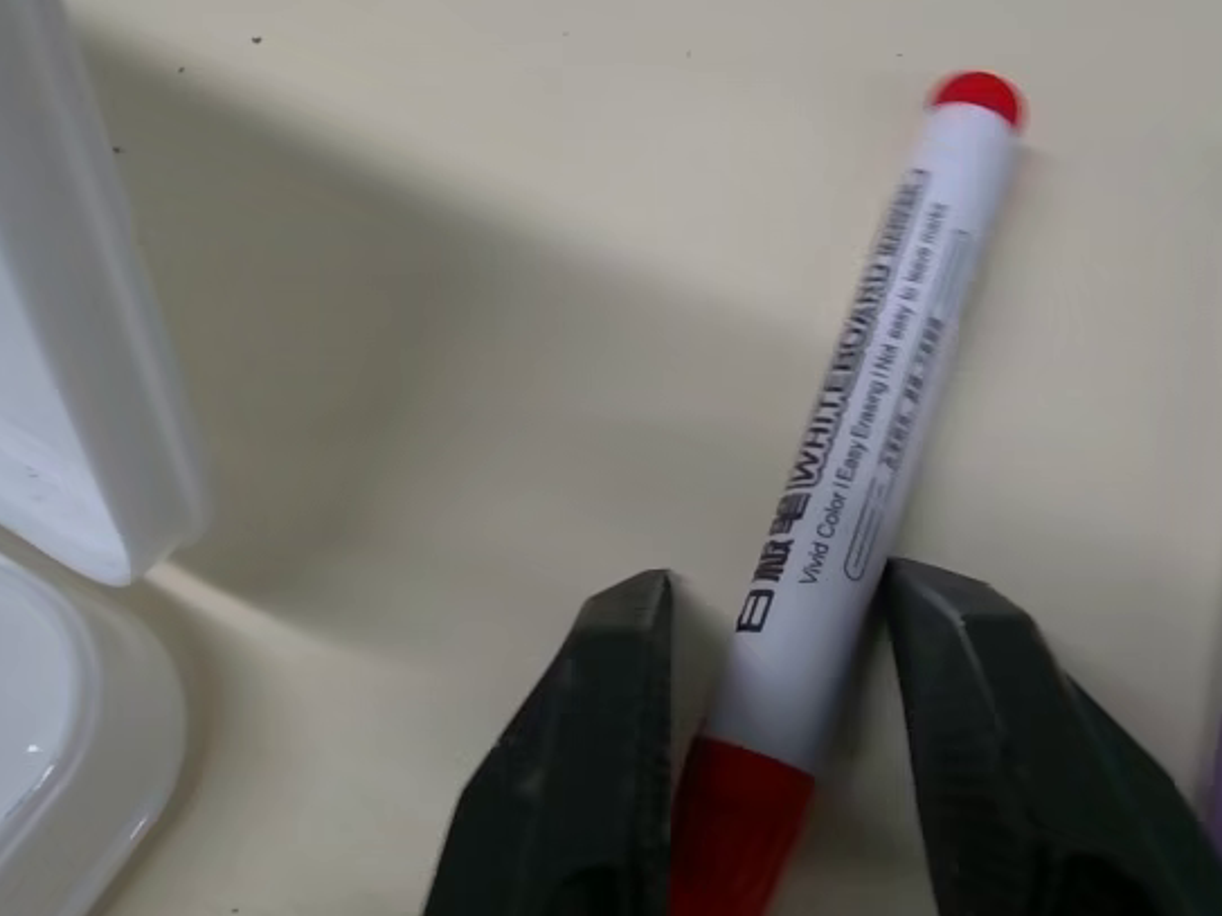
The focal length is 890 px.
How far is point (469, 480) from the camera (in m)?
0.11
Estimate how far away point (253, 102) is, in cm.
13.1
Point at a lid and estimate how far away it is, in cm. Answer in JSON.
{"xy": [93, 464], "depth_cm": 7.8}
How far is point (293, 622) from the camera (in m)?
0.10
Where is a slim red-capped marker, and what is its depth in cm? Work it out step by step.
Position in the image: (748, 777)
Endpoints: (767, 534), (881, 572)
Apparent size = sqrt((881 - 767)**2 + (572 - 534)**2) = 120 px
Real size ~ 1.3 cm
Depth = focal length * real size / apparent size = 890 * 1.3 / 120 = 9.6 cm
